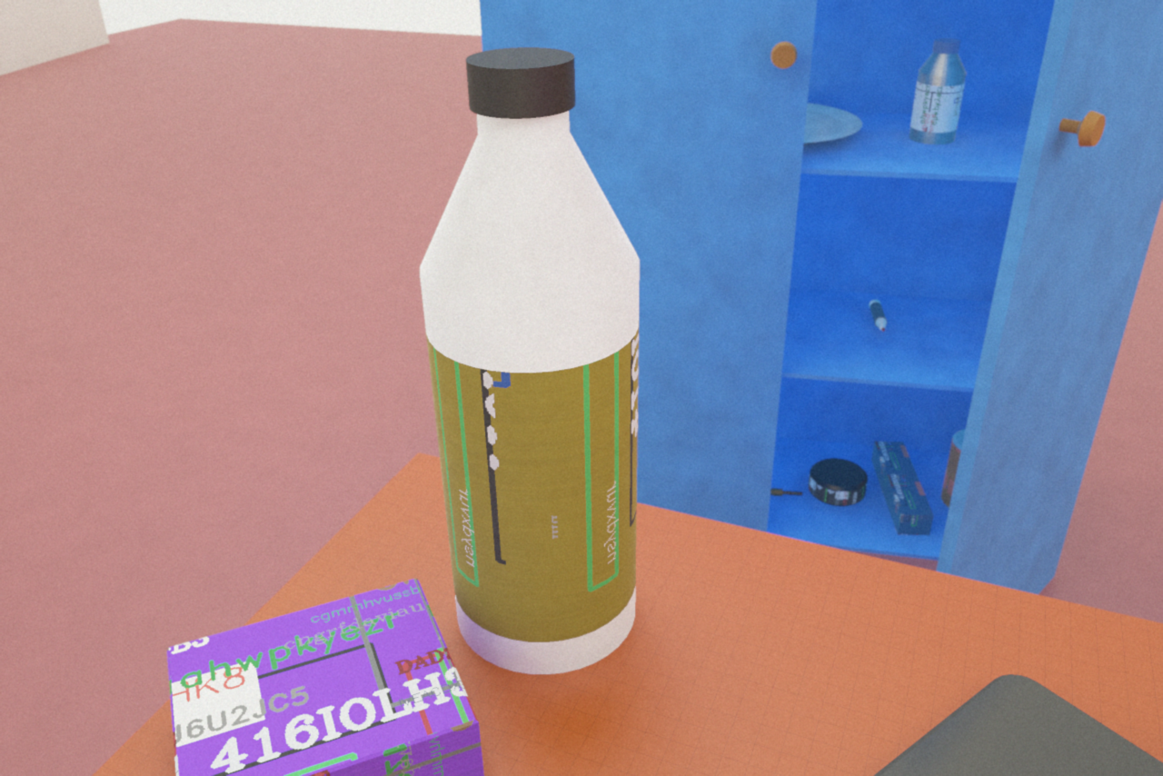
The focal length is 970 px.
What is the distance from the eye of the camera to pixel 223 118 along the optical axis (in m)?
3.579

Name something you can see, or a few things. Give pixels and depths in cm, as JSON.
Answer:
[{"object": "bottle", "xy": [534, 378], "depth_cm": 27.8}]

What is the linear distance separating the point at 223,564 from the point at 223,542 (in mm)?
51

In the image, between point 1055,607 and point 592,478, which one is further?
point 1055,607

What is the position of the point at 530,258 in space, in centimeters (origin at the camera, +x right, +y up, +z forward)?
(-1.4, 3.6, 26.7)

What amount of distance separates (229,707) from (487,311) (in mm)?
142

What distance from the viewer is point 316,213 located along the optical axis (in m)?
2.645

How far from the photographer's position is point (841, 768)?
0.300 m

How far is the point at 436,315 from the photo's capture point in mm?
284

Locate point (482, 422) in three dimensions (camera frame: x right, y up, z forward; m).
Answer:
(-0.030, -0.010, 0.290)

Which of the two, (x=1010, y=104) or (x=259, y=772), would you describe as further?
(x=1010, y=104)

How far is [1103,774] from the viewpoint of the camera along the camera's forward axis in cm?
28.7

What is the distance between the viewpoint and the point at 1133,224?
0.999 m

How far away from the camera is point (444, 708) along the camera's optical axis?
28.8 centimetres

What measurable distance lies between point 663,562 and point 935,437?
1.279 metres

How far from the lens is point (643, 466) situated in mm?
1344

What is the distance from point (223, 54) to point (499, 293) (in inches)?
195.70

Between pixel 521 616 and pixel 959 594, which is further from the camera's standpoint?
pixel 959 594
